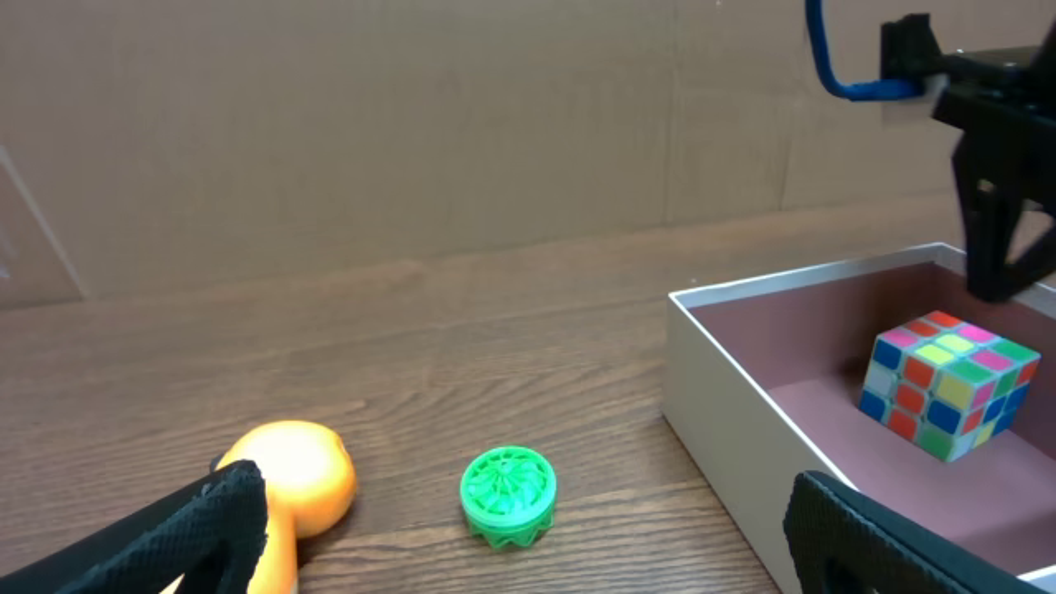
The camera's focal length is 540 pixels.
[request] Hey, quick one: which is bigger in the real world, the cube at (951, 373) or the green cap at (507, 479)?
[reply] cube
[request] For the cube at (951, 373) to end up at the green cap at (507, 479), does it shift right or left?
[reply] left
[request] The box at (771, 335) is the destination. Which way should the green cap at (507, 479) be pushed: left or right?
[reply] right
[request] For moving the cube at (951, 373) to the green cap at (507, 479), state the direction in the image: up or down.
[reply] down
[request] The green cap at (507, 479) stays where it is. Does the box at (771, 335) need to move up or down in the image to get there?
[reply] down
